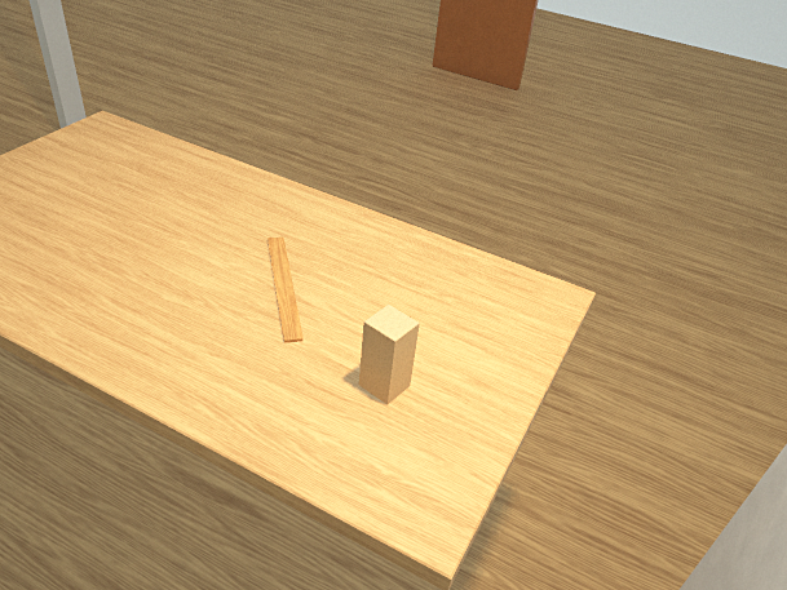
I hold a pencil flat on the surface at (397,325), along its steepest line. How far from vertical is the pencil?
90°

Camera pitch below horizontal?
39°

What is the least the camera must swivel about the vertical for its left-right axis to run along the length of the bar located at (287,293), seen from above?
77°

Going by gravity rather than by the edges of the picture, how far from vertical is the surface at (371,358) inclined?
0°

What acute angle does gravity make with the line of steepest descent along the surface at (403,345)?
1°

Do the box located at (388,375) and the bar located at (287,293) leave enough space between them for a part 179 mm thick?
No

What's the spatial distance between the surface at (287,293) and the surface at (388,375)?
239 mm

